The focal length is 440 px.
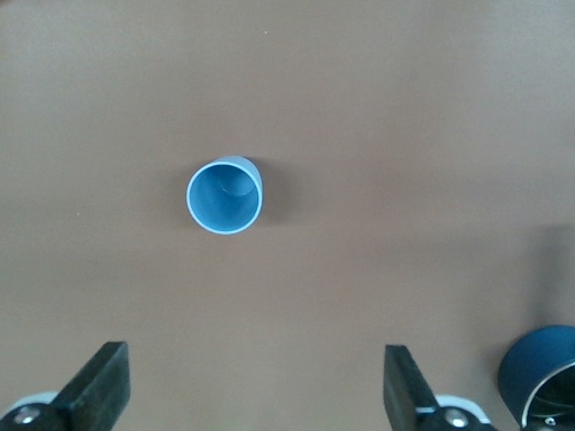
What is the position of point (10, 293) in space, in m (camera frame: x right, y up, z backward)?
(-0.385, -0.108, -0.605)

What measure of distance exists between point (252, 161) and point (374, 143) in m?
0.154

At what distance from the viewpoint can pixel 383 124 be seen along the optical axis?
0.528 meters

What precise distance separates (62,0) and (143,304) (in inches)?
15.58

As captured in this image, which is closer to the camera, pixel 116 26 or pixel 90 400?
pixel 90 400

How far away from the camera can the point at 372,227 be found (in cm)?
56.8

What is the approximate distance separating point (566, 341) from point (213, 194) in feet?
1.599

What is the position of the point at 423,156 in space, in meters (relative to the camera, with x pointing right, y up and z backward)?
(0.170, 0.074, -0.539)

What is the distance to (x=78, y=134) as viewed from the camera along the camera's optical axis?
538mm

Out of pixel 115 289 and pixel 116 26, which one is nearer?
pixel 116 26

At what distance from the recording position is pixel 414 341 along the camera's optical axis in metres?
0.617

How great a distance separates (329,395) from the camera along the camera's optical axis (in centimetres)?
64.7

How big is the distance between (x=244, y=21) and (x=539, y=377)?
561 millimetres

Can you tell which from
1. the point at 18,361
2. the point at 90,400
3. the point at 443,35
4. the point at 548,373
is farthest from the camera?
the point at 18,361

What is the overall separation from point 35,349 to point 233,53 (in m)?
0.504

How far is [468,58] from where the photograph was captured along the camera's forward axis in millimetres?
503

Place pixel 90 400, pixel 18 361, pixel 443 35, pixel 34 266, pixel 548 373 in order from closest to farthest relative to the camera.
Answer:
pixel 90 400 < pixel 443 35 < pixel 548 373 < pixel 34 266 < pixel 18 361

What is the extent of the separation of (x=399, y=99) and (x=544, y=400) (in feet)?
1.382

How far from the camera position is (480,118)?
523mm

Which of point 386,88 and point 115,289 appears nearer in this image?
point 386,88

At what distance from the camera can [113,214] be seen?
1.865ft

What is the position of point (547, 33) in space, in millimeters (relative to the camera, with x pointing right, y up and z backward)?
(304, 213, -493)

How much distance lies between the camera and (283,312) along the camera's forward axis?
1.990 feet
